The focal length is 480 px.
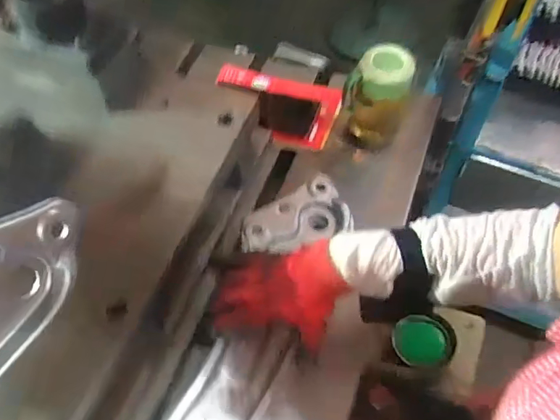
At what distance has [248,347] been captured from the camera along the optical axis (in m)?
0.483

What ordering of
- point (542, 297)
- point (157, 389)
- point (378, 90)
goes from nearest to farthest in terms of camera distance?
point (542, 297) → point (157, 389) → point (378, 90)

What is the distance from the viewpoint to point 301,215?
22.51 inches

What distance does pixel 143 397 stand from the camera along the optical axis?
1.570 feet

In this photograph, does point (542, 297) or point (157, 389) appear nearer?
point (542, 297)

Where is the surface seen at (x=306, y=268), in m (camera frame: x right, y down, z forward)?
(0.024, 0.056, 0.456)

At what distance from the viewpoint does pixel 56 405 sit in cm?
44.6

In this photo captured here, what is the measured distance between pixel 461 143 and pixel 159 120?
707 mm

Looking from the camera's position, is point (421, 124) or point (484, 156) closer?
point (421, 124)

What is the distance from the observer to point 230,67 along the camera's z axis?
0.771 meters

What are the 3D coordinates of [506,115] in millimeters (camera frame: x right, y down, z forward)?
(491, -205, 1091)

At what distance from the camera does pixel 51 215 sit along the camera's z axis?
330 millimetres

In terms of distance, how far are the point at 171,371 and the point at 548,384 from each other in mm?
354

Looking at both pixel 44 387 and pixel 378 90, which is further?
pixel 378 90

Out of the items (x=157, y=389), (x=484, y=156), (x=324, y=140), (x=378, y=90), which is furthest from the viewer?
(x=484, y=156)

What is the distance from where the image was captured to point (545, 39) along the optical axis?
1.035m

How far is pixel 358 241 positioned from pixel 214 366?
0.190 metres

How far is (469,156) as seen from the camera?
105.0cm

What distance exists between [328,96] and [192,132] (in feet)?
0.783

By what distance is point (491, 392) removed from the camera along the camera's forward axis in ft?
1.977

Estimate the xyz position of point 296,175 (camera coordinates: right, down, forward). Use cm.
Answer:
(2.3, -4.9, 69.3)

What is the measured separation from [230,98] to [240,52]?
30.3 cm

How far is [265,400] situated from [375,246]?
189 mm
